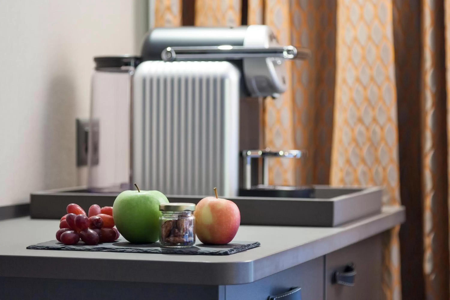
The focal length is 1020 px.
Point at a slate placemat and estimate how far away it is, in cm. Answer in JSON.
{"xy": [149, 248], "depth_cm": 137.4}
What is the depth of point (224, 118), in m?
1.82
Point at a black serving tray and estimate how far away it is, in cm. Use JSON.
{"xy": [248, 207], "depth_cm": 173.3}
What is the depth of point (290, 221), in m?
1.72
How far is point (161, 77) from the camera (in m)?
1.86
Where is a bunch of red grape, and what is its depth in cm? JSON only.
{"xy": [87, 225], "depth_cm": 141.1}
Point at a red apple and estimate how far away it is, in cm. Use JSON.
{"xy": [216, 220], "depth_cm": 139.6}
